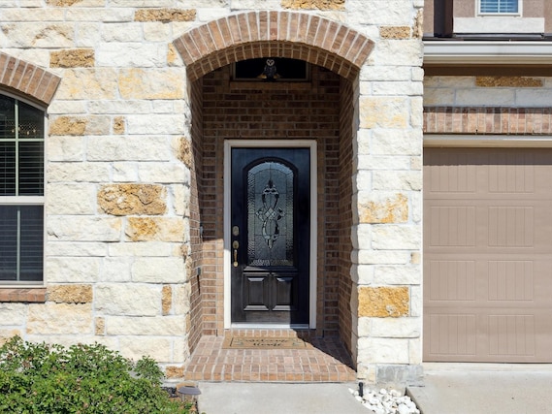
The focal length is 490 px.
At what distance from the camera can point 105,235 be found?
430cm

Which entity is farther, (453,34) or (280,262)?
(280,262)

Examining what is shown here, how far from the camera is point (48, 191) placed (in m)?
4.34

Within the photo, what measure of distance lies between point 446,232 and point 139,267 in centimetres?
298

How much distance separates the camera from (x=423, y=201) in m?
4.88

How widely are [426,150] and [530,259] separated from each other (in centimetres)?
149

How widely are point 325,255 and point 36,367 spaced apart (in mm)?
3235

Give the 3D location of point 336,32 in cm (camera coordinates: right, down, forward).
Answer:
(53, -155, 435)

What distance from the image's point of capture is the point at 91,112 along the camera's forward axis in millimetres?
4337

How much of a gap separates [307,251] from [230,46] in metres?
2.60

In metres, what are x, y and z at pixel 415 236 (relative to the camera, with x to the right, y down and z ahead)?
(1.23, 0.26, 4.36)

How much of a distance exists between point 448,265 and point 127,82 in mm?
3521

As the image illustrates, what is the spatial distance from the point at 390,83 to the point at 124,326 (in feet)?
10.5

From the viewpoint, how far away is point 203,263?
18.8 feet

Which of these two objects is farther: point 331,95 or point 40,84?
point 331,95

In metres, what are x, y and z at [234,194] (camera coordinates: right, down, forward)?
(-0.50, -0.15, 5.84)

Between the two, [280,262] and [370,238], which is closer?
[370,238]

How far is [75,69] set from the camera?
432 centimetres

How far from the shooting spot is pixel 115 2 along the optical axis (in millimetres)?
4324

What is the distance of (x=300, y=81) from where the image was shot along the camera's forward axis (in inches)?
228

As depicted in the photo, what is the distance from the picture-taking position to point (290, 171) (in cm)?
589
